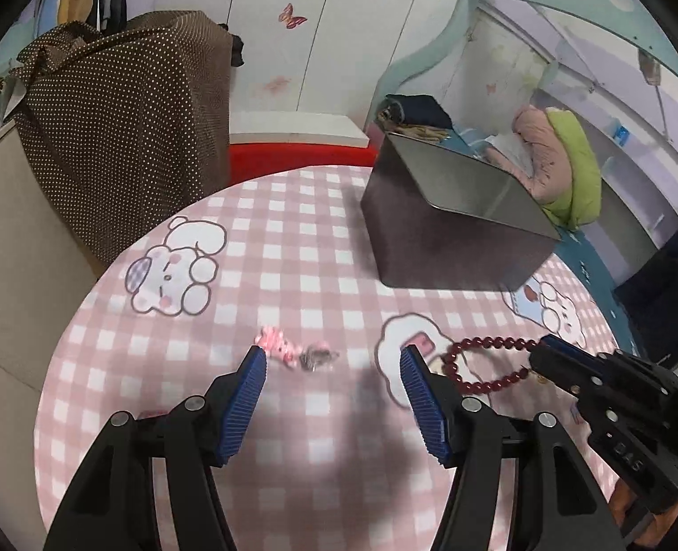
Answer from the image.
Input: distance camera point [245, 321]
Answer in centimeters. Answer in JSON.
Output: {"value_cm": 14.4}
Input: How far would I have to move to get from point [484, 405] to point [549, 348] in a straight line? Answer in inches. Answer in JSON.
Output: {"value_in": 3.6}
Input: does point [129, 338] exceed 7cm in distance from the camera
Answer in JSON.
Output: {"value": true}
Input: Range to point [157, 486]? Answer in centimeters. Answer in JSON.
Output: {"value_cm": 7.7}
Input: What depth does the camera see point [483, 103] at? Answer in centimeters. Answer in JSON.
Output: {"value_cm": 135.4}
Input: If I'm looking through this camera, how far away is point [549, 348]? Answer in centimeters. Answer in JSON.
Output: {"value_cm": 12.3}
